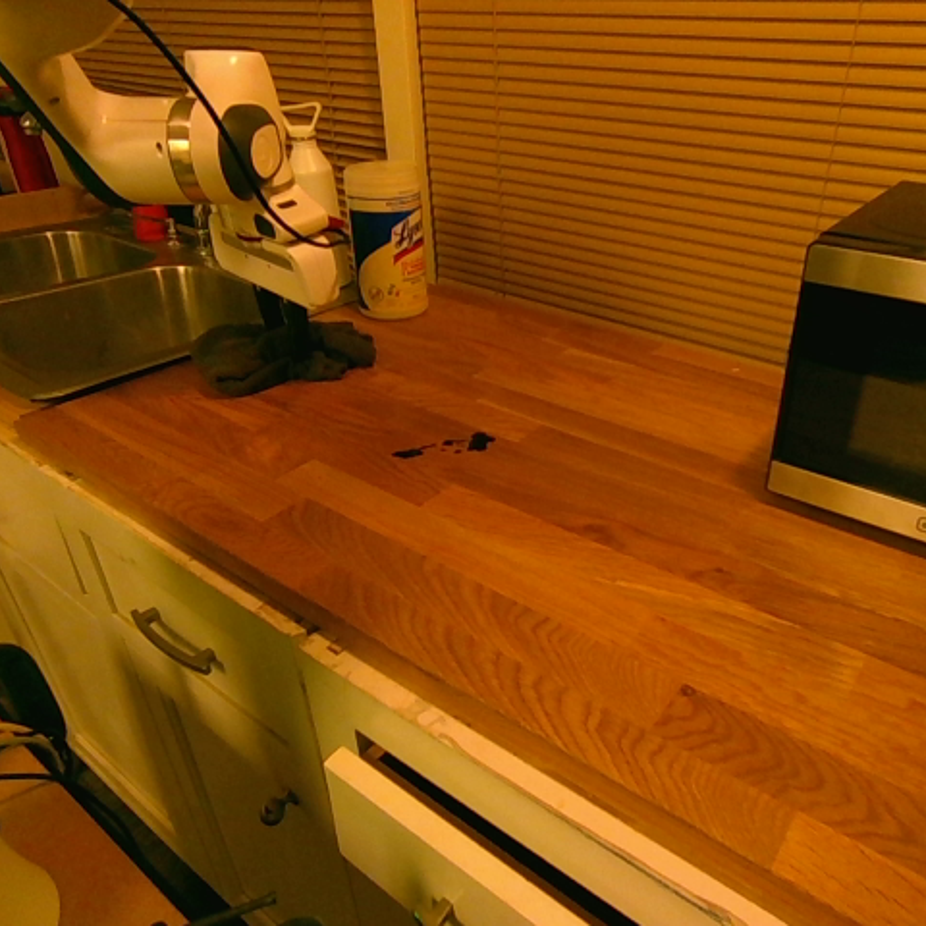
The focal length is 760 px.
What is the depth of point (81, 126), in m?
0.656
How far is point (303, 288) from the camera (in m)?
0.824
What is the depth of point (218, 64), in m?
0.720
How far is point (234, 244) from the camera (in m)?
0.894
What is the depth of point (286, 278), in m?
0.846
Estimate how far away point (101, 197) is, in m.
0.717
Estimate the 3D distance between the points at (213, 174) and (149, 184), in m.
0.063
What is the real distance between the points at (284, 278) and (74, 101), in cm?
25.6
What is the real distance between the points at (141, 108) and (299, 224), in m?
0.169
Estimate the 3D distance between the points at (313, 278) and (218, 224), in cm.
16.9
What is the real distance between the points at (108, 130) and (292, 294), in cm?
23.0
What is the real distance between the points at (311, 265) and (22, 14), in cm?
34.3
